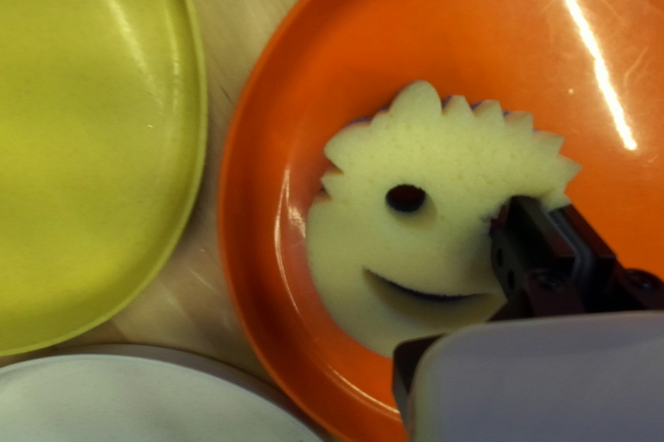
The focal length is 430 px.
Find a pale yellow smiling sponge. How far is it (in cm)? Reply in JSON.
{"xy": [470, 155], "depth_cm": 14.1}
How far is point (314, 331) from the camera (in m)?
0.214
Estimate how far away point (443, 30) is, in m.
0.168
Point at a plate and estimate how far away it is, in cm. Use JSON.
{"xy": [626, 71], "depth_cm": 17.2}
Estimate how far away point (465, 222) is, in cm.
15.1
